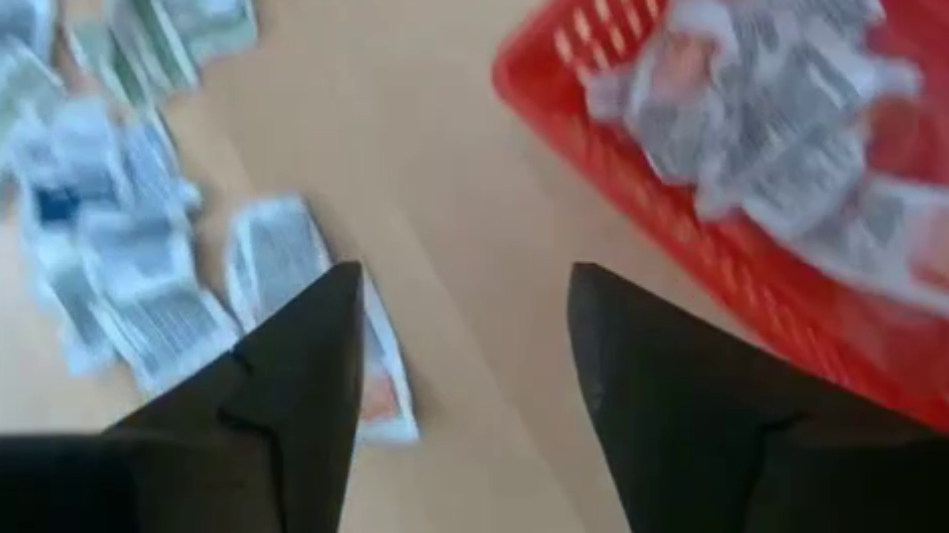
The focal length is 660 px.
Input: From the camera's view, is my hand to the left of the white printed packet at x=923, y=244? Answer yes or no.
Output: Yes.
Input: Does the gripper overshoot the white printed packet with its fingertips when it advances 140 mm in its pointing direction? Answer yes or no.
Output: Yes.
